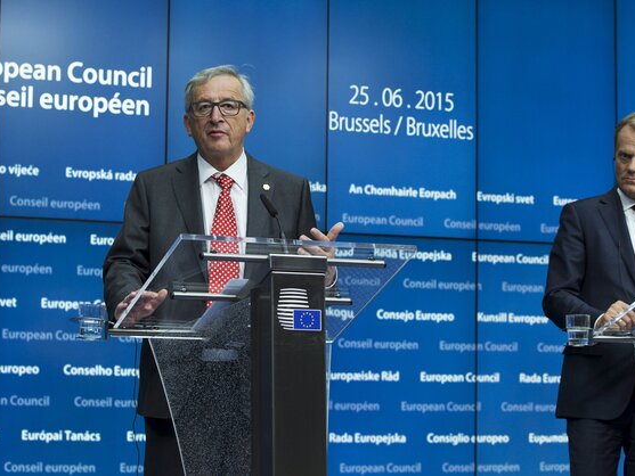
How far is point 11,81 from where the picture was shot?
6.08 metres

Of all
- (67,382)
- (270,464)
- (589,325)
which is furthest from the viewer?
(67,382)

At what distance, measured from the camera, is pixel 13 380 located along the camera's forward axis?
234 inches

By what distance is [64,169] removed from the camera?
20.1 ft

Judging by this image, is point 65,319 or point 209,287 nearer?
point 209,287

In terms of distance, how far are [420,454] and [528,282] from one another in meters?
1.18

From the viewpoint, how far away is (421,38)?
687 cm

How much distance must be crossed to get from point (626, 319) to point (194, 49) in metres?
3.71

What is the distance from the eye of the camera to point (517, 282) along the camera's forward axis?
695 cm

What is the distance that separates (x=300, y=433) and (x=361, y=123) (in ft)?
13.8

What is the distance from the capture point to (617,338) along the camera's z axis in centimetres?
335

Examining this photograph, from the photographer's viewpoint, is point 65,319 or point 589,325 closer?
point 589,325

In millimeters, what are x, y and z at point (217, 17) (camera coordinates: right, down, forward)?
(-544, -1197, 6504)

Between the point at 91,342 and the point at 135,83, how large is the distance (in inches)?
54.1

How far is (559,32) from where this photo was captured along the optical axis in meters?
7.13

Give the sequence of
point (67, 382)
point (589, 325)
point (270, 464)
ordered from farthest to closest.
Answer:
point (67, 382)
point (589, 325)
point (270, 464)

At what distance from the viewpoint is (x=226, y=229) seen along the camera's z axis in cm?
353

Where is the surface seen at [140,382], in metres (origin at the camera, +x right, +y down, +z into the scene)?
(-0.52, 0.42, 3.52)

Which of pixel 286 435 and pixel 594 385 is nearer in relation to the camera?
pixel 286 435

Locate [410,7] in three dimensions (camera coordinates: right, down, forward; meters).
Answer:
(0.53, -1.32, 6.88)

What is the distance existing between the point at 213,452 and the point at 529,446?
4287 mm

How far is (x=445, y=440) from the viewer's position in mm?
6735

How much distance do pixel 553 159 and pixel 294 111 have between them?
62.5 inches
